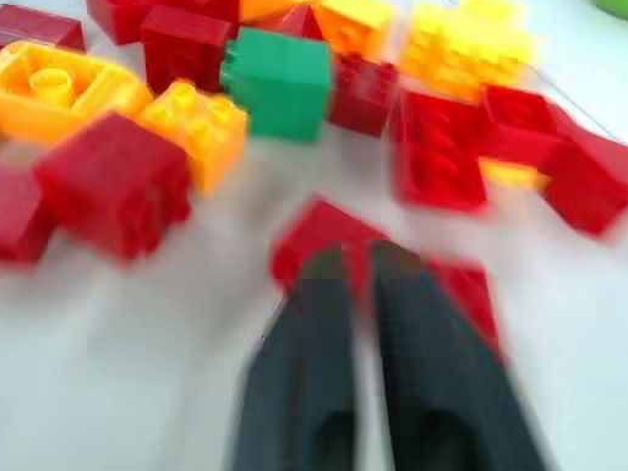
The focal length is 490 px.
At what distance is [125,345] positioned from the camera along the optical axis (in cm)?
13.8

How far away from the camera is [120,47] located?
21.7 centimetres

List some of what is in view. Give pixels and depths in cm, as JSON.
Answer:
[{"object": "green block", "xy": [278, 78], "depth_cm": 17.5}]

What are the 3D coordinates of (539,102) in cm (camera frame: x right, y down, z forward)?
(9.5, -5.7, 19.8)

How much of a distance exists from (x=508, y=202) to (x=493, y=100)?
0.044m

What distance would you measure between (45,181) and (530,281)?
166 millimetres

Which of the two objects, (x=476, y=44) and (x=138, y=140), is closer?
(x=138, y=140)

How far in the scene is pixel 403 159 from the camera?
0.180m

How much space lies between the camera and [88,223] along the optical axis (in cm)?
14.1

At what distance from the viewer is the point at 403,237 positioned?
18.4cm

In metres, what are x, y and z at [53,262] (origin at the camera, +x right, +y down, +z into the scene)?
(-0.077, 0.008, 0.146)

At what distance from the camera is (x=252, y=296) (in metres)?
0.154

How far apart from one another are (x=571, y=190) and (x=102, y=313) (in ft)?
0.594

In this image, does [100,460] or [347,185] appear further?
[347,185]

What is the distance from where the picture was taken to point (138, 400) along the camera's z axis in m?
0.130

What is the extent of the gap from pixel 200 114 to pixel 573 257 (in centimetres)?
15.5

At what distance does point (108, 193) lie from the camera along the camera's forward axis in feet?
0.429
